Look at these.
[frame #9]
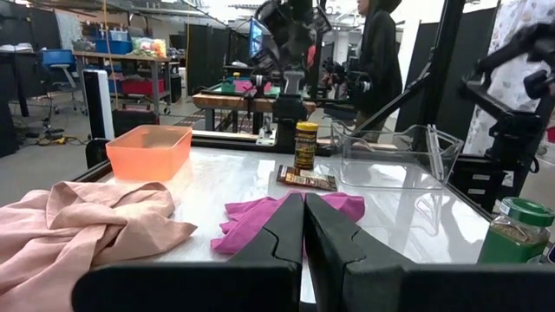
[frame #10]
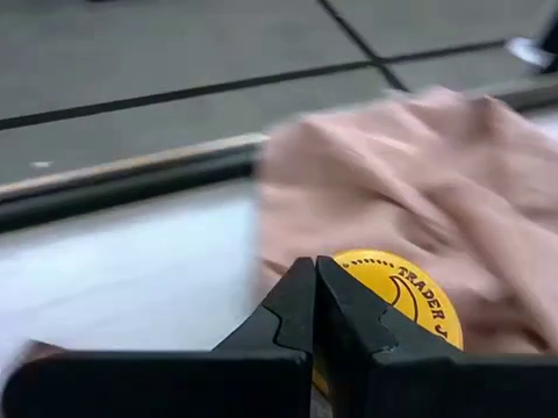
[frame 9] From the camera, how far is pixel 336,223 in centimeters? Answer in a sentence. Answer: The depth of pixel 336,223 is 7.8 cm.
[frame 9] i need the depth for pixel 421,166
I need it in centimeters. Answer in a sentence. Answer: From the lens, pixel 421,166 is about 73.2 cm away.
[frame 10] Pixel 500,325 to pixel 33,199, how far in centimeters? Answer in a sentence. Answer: Taking depth into account, pixel 500,325 and pixel 33,199 are 29.3 cm apart.
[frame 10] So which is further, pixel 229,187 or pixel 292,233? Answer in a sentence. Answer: Of the two, pixel 229,187 and pixel 292,233, the farther is pixel 229,187.
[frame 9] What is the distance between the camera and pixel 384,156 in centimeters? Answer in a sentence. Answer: Pixel 384,156 appears at a camera distance of 75.1 cm.
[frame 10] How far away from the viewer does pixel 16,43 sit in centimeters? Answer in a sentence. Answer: Pixel 16,43 has a depth from the camera of 175.4 cm.
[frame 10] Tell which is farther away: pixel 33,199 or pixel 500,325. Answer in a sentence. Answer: Between pixel 33,199 and pixel 500,325, the more distant from the lens is pixel 33,199.
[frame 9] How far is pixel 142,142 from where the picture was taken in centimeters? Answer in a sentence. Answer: The camera sees pixel 142,142 at a depth of 64.0 cm.
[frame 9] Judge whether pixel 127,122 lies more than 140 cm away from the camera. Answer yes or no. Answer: Yes
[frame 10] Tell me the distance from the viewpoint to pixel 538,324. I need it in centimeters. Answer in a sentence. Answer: The camera is separated from pixel 538,324 by 19.4 cm.
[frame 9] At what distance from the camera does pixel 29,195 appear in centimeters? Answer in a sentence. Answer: The camera sees pixel 29,195 at a depth of 41.7 cm.
